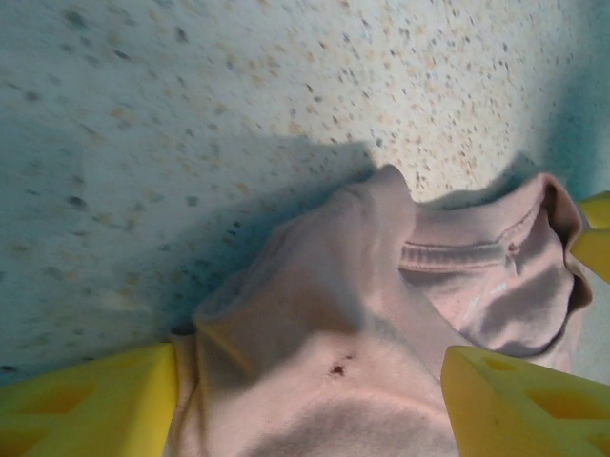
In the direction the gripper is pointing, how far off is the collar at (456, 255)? 5.8 cm
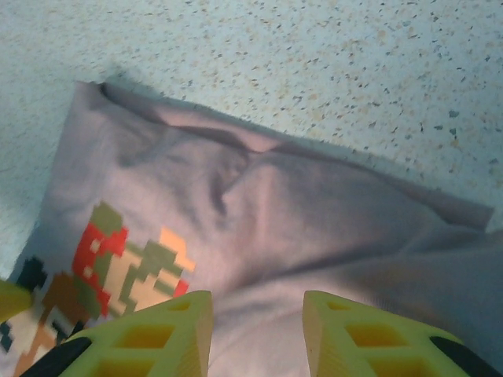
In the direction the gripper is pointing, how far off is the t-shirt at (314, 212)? 6.6 cm
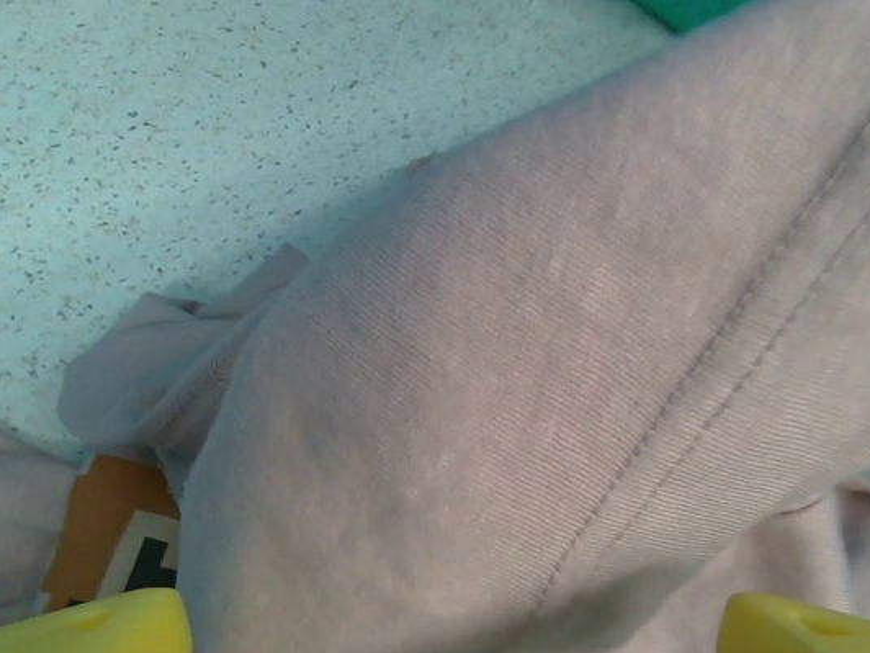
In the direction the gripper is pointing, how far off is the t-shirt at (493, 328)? 0.9 cm
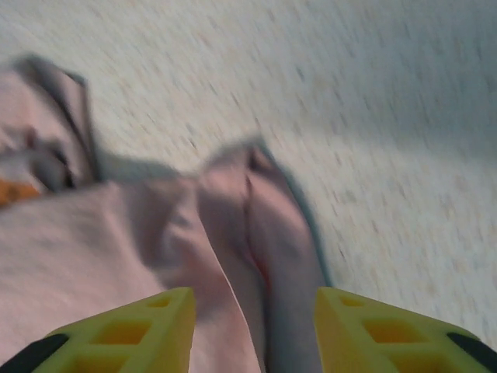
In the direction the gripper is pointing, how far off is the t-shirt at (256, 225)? 8.4 cm
